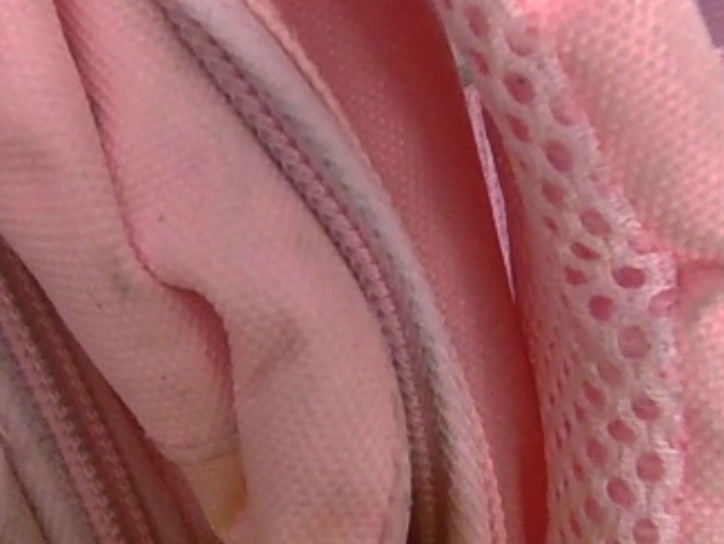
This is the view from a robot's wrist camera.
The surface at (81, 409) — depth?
Close to 8.2 centimetres.
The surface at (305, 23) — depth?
Close to 8.0 centimetres.
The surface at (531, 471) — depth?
Close to 8.6 centimetres.
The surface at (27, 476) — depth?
Close to 8.0 centimetres.
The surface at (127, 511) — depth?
Close to 8.4 centimetres.
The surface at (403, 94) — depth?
Close to 8.2 centimetres.
